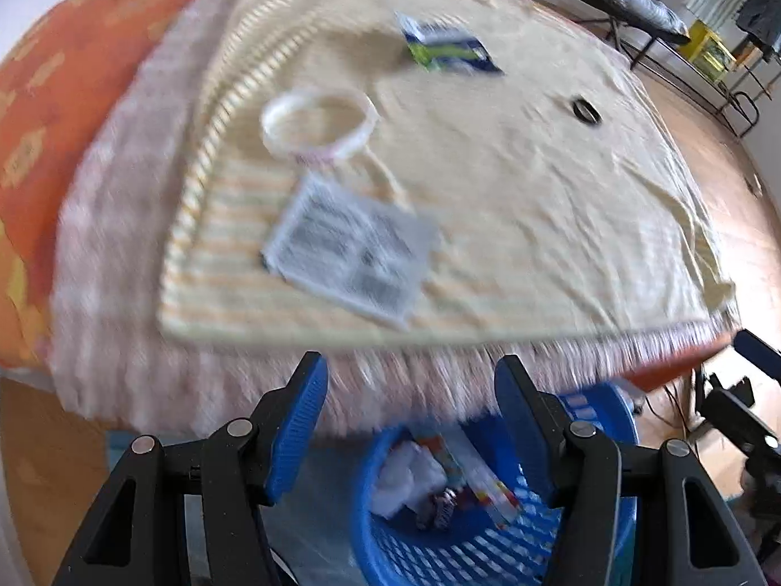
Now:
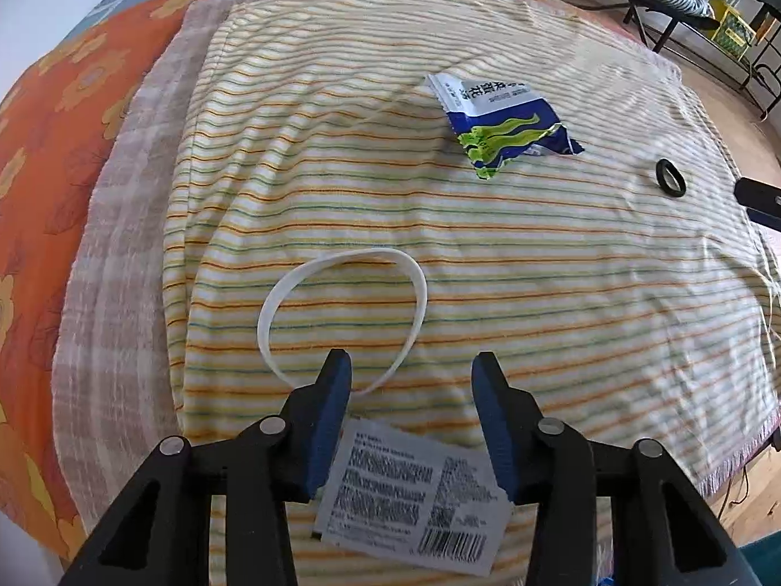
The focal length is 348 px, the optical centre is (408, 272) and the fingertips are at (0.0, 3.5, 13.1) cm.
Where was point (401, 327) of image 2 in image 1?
[353, 129]
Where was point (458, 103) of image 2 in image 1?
[413, 31]
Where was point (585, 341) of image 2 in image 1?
[491, 173]
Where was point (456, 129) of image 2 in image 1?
[409, 44]
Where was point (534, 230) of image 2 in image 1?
[458, 107]
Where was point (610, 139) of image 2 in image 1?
[533, 76]
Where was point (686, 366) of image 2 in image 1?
[590, 225]
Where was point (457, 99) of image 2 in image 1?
[412, 29]
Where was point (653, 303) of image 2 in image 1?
[555, 171]
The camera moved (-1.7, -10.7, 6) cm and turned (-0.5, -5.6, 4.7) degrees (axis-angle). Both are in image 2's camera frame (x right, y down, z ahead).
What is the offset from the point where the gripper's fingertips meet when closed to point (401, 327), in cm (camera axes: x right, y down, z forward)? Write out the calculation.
Same point in image 1: (353, 129)
Lens distortion: small
Without the rotation = (353, 129) rotated by (0.5, 5.6, -4.7) degrees = (376, 131)
Shift in y = 131 − 327 = -196 px
Pixels from centre = 131 − 272 = -141 px
Depth = (focal length × move down − pixels from centre × move ahead) / shift = (348 × (-10.7) − (-141) × 6) / (-196) = (-3723.6 − (-846)) / (-196) = -2877.6 / (-196) = 14.7 cm
Right of the camera = (x − centre x) × depth / focal length = (401 − 408) × 14.7 / 348 = -0.3 cm
Down from the camera = (y − centre y) × depth / focal length = (327 − 272) × 14.7 / 348 = 2.3 cm
From the fingertips = (right, down, depth) − fingertips = (-0.3, 2.3, 14.7) − (0.0, 3.5, 13.1) = (-0.3, -1.2, 1.6) cm
Between the fingers? no
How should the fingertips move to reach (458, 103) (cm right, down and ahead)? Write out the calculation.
Same point in image 1: (413, 31)
Lens distortion: too large to triangulate
Depth ≈ 16.8 cm
Right of the camera ≈ 2.7 cm
Down from the camera ≈ -9.0 cm
From the fingertips = (right, down, depth) − fingertips = (2.7, -9.0, 16.8) − (0.0, 3.5, 13.1) = (2.7, -12.5, 3.7) cm
Between the fingers? no
